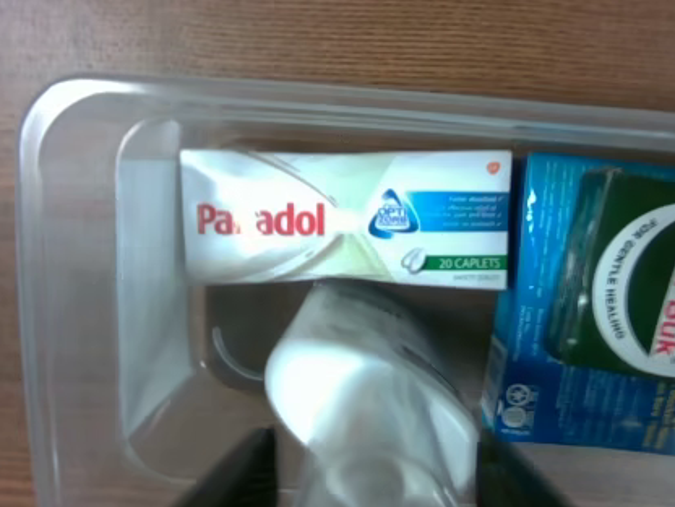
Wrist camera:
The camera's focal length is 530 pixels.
Please report the distance between the lens and the point at (641, 20). Roughly is fine. Tell me briefly. 202 mm.
Estimate the true distance between the point at (515, 238) and the point at (143, 56). Roughly is fine. Tell me briefly. Best guess: 165 mm.
Checking: how far is the point at (68, 463) from my camera right now? Roughly is fine. Tell me briefly. Roughly 253 mm from the viewpoint.
Does the point at (386, 108) lie farther from the camera than the point at (515, 238)? yes
Need depth of the point at (143, 56) from the camera. Roughly is fine. Tell me briefly. Approximately 223 mm.
